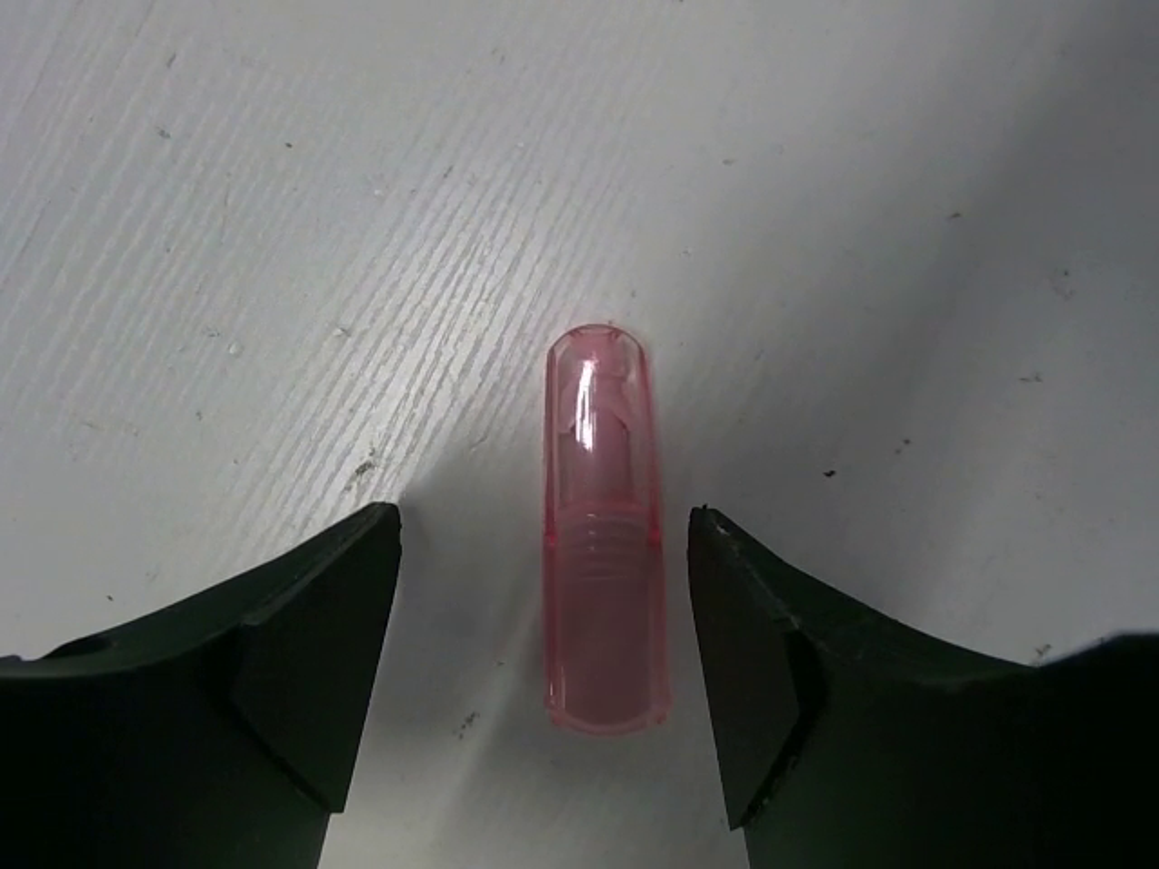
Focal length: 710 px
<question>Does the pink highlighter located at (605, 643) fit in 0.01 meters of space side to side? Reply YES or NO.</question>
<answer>NO</answer>
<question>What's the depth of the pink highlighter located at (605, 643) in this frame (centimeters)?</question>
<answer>around 15.3 centimeters</answer>
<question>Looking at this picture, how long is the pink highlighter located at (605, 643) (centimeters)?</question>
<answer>around 8.8 centimeters</answer>
